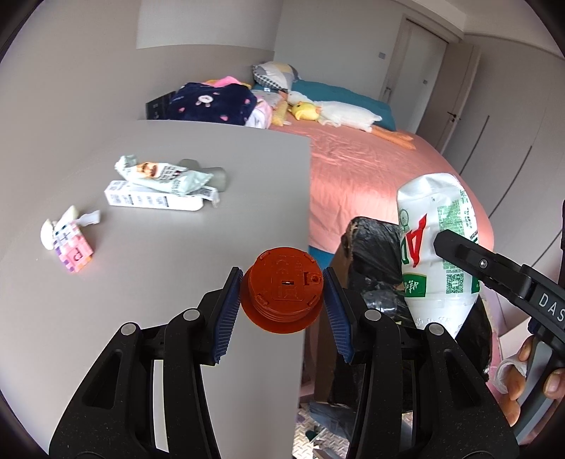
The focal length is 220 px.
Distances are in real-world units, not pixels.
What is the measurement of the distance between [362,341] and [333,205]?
2.995 ft

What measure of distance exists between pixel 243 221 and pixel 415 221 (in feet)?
0.635

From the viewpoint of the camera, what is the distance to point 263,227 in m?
0.264

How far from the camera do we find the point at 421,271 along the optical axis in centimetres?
12.4

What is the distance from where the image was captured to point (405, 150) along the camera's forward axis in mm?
1435

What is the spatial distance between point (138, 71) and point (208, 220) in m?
0.524

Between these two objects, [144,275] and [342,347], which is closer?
[342,347]

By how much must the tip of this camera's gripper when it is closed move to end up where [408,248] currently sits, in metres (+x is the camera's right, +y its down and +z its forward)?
(0.090, -0.018, 0.008)

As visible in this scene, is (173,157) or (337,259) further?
(337,259)

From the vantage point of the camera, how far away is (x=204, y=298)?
0.088 metres

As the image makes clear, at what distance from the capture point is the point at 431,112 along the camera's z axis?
7.657 feet

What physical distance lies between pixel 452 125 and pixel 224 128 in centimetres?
280.4

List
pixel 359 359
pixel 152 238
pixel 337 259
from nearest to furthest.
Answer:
1. pixel 359 359
2. pixel 152 238
3. pixel 337 259

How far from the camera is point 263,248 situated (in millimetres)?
242

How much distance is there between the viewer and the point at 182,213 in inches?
10.01

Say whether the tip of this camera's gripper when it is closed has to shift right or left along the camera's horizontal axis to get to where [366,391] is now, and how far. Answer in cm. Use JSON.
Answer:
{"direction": "right", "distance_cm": 2.5}

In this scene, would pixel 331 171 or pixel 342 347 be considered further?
pixel 331 171

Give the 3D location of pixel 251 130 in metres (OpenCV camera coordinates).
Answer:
(-0.074, -0.217, 0.464)

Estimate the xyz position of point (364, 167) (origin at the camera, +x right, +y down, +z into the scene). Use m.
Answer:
(0.429, -0.307, 1.076)

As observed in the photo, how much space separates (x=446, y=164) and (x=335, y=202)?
56.52 inches

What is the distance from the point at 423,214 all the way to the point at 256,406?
0.634 feet

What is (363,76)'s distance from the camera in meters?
2.324

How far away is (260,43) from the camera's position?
1461 mm

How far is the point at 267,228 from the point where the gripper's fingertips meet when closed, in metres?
0.138

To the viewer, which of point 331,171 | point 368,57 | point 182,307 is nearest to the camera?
point 182,307

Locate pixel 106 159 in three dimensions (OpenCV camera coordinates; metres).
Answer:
(-0.358, -0.134, 0.317)

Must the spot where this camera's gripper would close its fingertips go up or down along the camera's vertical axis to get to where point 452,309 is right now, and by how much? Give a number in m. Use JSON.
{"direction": "down", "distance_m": 0.019}
